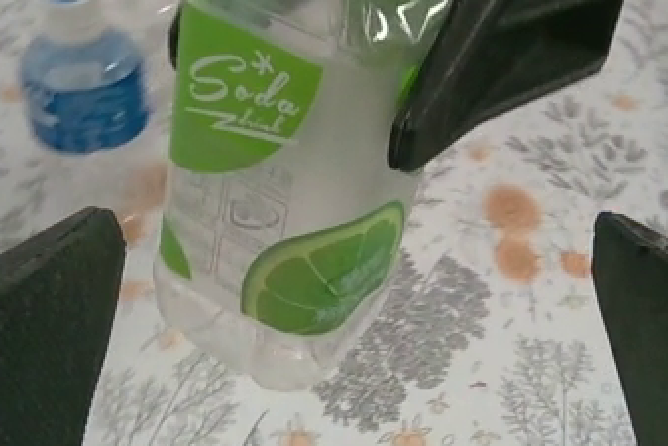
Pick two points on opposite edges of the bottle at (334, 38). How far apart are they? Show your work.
Real span ≈ 5.2 cm
Endpoints: (182, 3), (422, 59)
Span in the image = √((422 - 182)² + (59 - 3)²) = 246 px
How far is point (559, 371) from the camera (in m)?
0.444
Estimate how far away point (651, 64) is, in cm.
64.9
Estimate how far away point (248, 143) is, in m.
0.167
